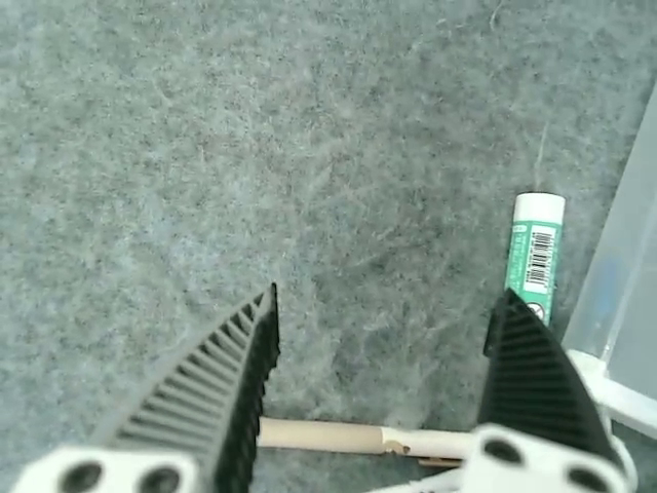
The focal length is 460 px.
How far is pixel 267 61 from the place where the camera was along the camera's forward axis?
0.666ft

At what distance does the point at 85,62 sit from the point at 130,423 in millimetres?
167

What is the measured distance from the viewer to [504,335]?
107 mm

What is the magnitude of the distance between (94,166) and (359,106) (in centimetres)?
11.5

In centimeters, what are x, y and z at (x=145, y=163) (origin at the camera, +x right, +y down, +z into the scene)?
(-7.6, -3.5, 19.2)

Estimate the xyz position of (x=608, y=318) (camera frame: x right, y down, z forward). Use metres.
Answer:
(0.132, 0.033, 0.219)

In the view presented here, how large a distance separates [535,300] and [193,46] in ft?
0.594

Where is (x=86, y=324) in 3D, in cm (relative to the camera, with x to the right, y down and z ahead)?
(-9.5, 3.0, 18.4)

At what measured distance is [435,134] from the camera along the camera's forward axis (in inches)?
8.35

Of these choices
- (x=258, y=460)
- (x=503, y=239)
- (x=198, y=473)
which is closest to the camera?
(x=198, y=473)

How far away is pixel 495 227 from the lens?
0.213 m

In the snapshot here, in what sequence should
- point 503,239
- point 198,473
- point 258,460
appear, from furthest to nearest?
point 503,239 → point 258,460 → point 198,473

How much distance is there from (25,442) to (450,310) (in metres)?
0.179

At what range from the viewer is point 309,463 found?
0.194 meters

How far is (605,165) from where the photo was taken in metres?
0.224

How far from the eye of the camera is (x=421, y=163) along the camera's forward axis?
210 mm

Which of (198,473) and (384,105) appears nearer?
(198,473)

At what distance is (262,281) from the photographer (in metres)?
0.195

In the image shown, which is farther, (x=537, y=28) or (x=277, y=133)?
(x=537, y=28)

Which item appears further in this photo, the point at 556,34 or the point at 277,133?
the point at 556,34

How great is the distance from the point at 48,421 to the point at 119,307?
5.0 cm

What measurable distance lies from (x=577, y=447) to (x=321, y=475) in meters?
0.140

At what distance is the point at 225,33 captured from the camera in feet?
0.660
